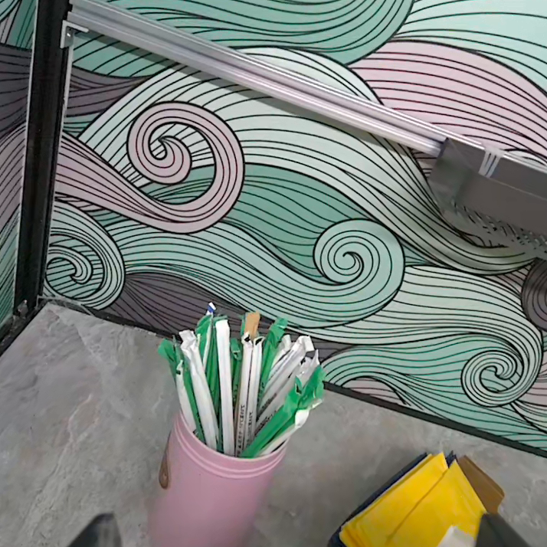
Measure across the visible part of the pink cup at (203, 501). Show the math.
True size: about 8.8 cm
Edges: (162, 489), (254, 517)
Apparent size = sqrt((254 - 162)^2 + (517 - 489)^2) = 96 px
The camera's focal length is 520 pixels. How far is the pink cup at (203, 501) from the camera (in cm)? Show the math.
Depth = focal length * true size / apparent size = 520 * 8.8 / 96 = 47.7 cm
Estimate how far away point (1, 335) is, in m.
0.731
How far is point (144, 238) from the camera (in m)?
0.747
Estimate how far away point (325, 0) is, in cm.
60.5
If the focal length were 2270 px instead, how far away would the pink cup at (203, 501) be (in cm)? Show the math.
Depth = focal length * true size / apparent size = 2270 * 8.8 / 96 = 208.1 cm
